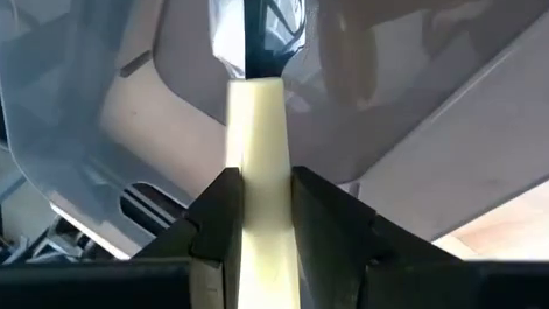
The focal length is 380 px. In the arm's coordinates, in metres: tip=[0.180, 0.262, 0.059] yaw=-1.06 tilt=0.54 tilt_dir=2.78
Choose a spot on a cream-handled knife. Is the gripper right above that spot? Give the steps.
Cream-handled knife: pixel (255, 135)
Going straight down, the gripper lands at: (320, 68)
Offset right in the picture ~ -0.003 m
Offset up in the picture ~ 0.018 m, ignoring height (the point only appears below the landing spot because of the viewpoint)
Picture right, in the arm's axes = (cos(yaw), sin(yaw)) = (cos(-1.06), sin(-1.06)) = (0.489, -0.872)
Picture up, in the arm's axes = (-sin(yaw), cos(yaw)) = (0.872, 0.489)
Move = offset right * picture right + offset up * picture up = -0.003 * (0.489, -0.872) + 0.018 * (0.872, 0.489) = (0.014, 0.011) m
Goal = tip + move = (0.180, 0.262) + (0.014, 0.011) = (0.194, 0.273) m
Length of the move = sqrt(0.014**2 + 0.011**2) = 0.018 m
Lined up (within 0.02 m)? 0.018 < 0.02, so yes
